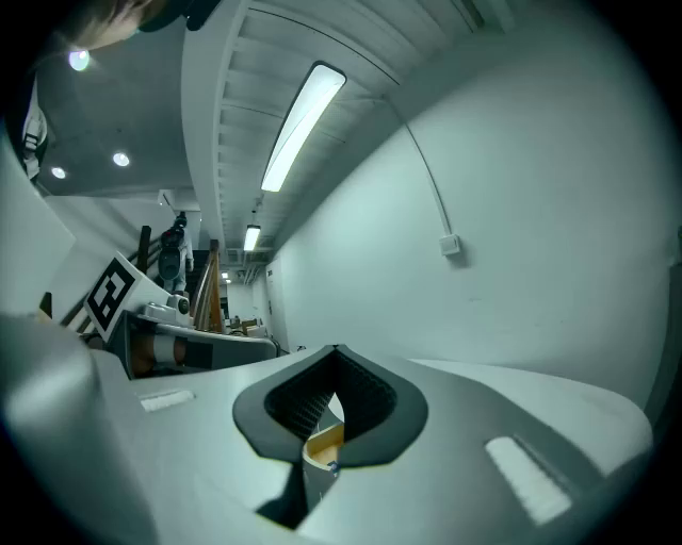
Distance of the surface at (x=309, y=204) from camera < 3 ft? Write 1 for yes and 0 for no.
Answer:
0
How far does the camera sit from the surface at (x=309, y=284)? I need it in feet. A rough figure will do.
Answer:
7
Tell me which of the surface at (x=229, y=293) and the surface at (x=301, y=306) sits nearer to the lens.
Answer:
surface at (x=301, y=306)
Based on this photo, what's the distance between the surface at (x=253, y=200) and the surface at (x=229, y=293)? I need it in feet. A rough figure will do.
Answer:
13
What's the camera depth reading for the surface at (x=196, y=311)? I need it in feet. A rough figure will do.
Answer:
5
